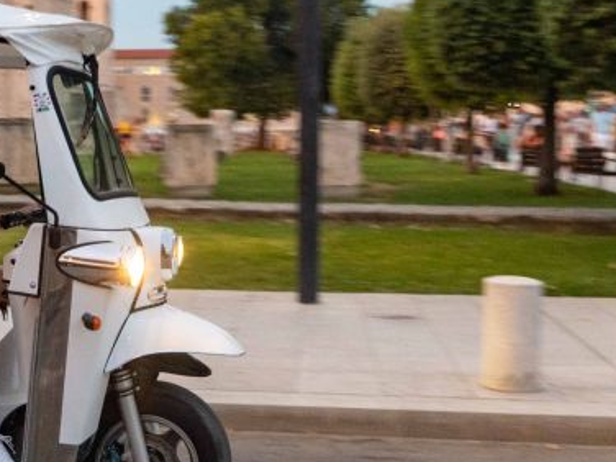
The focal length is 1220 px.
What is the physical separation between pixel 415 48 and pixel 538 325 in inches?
997

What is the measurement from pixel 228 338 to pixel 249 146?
235 ft

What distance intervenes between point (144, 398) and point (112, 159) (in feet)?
3.21

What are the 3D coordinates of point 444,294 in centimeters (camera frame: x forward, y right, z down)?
(1166, 125, 58)

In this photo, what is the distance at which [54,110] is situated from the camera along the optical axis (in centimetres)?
449

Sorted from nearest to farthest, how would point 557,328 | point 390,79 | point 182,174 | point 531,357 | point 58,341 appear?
1. point 58,341
2. point 531,357
3. point 557,328
4. point 182,174
5. point 390,79

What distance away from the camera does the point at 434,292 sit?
38.6 ft

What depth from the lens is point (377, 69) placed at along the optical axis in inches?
2131

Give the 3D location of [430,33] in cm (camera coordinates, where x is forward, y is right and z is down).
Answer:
(2550, 248, -408)

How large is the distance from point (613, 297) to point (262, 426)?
571 cm

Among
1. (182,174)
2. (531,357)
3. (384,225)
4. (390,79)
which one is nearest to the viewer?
(531,357)

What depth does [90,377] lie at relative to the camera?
441 centimetres

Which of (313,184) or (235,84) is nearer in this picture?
(313,184)

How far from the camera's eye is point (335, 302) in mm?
10769

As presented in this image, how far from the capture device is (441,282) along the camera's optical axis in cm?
1238

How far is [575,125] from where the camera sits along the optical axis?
53.4m

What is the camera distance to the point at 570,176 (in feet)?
119

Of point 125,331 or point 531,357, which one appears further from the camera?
point 531,357

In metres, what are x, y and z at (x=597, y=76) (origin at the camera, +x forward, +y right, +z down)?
(17.35, 3.92, -2.14)

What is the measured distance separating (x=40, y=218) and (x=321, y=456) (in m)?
2.52

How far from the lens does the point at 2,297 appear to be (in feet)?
15.2

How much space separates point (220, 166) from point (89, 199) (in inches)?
1322

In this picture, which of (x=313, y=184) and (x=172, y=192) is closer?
(x=313, y=184)
